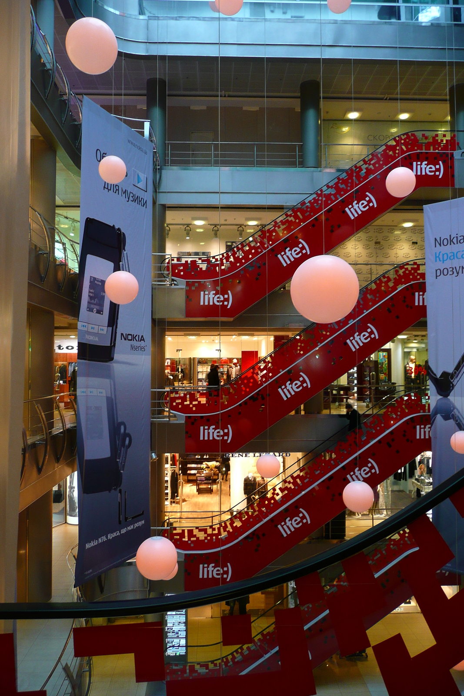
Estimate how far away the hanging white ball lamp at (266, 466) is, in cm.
640.6
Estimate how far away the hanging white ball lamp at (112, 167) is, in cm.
540.2
